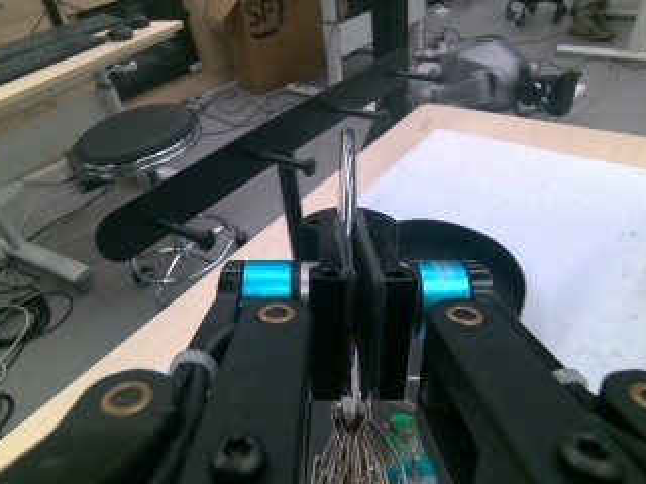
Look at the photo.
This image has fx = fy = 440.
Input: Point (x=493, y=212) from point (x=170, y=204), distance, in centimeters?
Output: About 36.1 centimeters.
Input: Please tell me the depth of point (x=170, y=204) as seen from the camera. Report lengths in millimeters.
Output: About 199 millimeters.
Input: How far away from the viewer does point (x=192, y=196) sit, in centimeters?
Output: About 20.7 centimeters.
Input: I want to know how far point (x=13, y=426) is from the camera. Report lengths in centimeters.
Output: About 104.2 centimeters.
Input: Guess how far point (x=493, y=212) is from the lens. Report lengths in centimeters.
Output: About 46.2 centimeters.
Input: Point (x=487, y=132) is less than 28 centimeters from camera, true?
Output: Nope.
